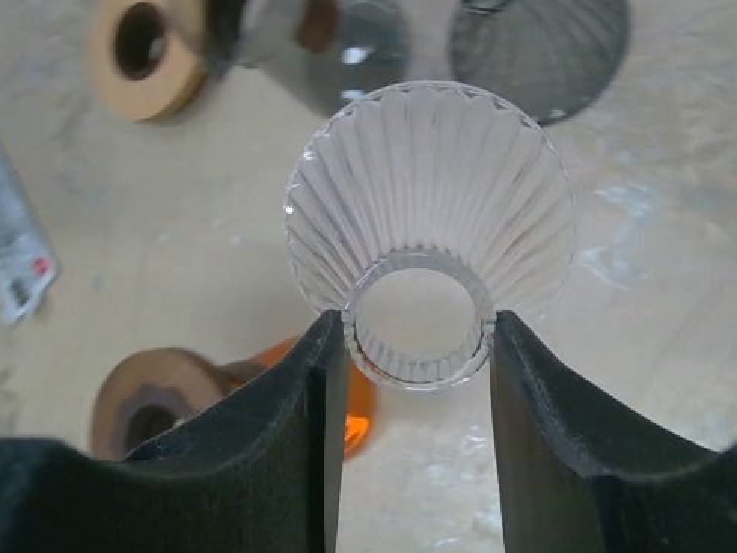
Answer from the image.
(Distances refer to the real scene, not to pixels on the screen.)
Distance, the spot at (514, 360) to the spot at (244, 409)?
About 4 centimetres

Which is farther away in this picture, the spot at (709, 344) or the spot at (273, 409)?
The spot at (709, 344)

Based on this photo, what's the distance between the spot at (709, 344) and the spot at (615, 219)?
About 8 centimetres

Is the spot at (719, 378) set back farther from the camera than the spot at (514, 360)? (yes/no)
Yes

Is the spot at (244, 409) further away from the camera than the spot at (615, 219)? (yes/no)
No

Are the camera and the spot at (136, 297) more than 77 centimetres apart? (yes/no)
No

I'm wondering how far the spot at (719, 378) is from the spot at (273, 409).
About 31 centimetres

